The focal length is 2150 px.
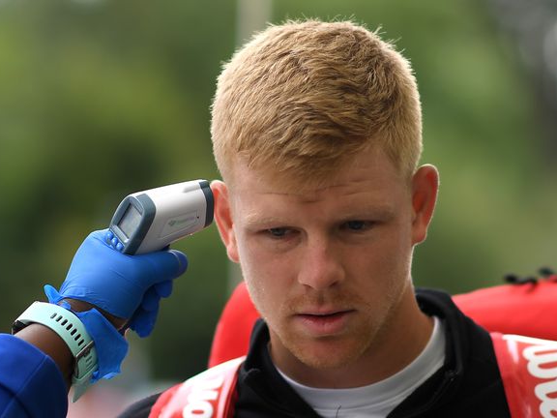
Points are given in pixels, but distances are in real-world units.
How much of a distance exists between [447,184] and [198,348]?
6.23 m

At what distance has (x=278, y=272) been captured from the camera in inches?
177

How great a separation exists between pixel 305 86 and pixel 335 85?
2.5 inches

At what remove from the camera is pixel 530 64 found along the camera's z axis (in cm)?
5487

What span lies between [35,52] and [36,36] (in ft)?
3.73

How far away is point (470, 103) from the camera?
157 ft

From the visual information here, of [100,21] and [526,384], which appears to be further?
[100,21]

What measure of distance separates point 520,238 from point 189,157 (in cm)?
1013

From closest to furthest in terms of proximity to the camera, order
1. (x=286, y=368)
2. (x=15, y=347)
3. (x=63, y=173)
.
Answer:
(x=15, y=347) < (x=286, y=368) < (x=63, y=173)

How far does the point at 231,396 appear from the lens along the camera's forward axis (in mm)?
4787

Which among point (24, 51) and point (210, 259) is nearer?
point (210, 259)

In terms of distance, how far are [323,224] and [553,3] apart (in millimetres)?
52229

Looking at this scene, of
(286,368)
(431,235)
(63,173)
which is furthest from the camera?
(63,173)

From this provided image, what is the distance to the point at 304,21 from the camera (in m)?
5.05

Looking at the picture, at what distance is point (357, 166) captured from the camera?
14.5 feet

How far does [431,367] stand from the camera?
15.4 feet

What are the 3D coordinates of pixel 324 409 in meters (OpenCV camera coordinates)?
(0.10, 0.44, 4.67)

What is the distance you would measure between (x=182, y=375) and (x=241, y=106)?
119ft

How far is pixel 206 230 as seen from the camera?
1672 inches

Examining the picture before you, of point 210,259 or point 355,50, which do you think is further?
point 210,259

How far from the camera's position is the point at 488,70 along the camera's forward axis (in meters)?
50.3

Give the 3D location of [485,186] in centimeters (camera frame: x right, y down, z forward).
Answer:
(446, -49, 4611)

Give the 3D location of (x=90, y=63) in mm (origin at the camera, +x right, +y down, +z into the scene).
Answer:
(-4497, -3480, 51366)
